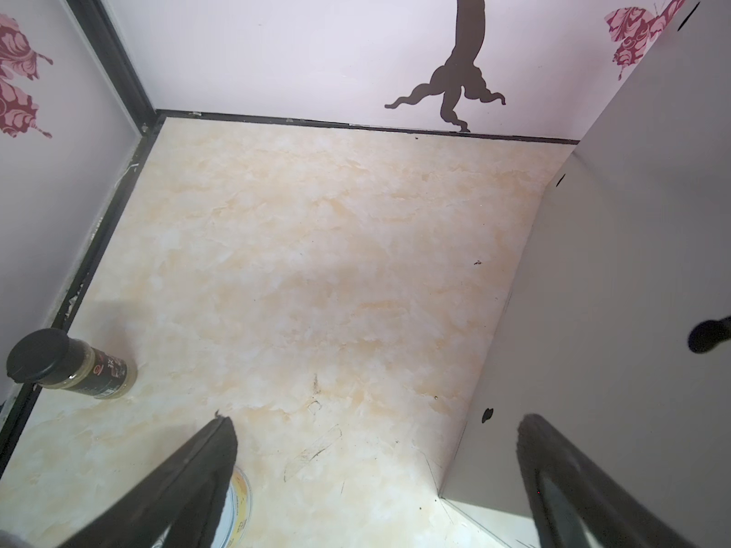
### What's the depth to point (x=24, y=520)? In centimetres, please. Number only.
29.2

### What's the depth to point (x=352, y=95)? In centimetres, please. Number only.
58.9

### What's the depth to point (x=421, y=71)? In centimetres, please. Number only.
56.5

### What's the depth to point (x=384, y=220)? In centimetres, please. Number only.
49.6

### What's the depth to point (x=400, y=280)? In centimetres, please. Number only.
44.5

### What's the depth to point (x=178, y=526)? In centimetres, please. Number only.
8.0

